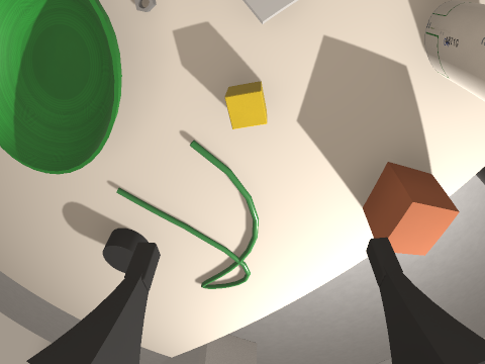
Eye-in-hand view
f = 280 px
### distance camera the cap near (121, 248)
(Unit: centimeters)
27.6 cm

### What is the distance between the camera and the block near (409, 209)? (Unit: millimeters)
184 mm

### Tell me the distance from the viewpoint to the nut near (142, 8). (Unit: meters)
0.158 m

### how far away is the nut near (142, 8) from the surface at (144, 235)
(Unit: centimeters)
23.2 cm

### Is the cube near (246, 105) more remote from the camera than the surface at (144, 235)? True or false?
false

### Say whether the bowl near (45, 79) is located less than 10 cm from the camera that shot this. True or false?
false

